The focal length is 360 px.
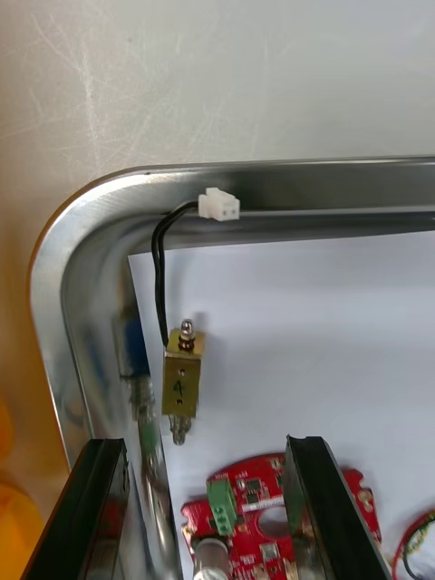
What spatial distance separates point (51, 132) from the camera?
11.2cm

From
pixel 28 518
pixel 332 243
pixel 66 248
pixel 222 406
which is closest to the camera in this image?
pixel 66 248

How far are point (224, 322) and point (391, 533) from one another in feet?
0.501

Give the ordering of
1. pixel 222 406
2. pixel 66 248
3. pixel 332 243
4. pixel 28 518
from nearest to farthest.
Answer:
pixel 66 248 → pixel 332 243 → pixel 222 406 → pixel 28 518

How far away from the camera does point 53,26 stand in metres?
0.102

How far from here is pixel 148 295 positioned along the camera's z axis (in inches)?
5.06

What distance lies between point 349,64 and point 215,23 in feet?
0.138

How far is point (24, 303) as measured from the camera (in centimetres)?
13.3

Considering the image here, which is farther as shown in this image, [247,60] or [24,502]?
[24,502]

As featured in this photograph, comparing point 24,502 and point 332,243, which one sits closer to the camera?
point 332,243

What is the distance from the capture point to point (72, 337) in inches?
4.21

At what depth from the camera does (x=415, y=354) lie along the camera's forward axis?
0.143 meters

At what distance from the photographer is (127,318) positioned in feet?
0.421

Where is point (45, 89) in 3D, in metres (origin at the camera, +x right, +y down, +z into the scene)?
(-0.050, -0.059, 0.108)

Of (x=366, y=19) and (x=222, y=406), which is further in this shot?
(x=222, y=406)

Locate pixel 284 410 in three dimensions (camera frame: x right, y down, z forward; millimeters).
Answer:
(32, 55, 150)

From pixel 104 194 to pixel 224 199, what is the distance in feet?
0.118

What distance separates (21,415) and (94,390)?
59mm

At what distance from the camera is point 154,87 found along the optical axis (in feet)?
0.355

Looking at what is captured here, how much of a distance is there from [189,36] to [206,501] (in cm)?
18.6

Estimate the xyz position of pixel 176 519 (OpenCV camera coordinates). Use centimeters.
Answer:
(-1.6, 11.6, 17.2)

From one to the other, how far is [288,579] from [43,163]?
212 mm

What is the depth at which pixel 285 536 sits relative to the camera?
0.169 meters
